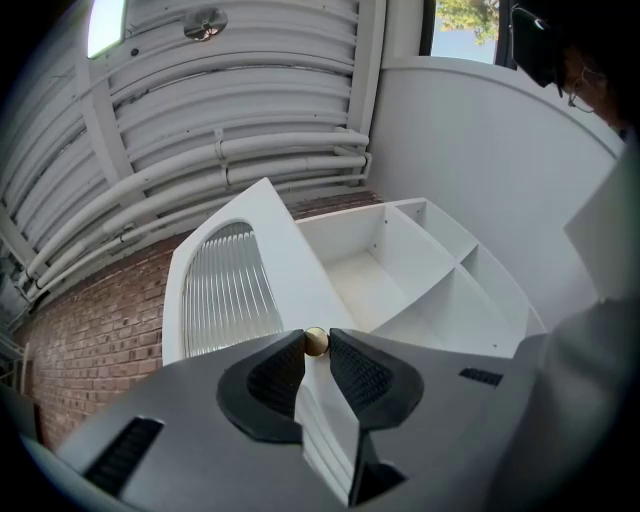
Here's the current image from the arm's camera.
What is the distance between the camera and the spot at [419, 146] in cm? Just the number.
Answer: 76.7
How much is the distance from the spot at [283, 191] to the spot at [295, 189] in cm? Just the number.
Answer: 9.9
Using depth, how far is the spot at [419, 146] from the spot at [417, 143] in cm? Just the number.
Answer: 2.7
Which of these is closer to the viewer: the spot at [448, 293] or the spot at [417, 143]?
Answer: spot at [448, 293]
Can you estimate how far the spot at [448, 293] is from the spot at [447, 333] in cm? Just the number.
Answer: 16.0
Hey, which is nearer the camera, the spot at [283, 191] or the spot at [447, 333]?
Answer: spot at [447, 333]
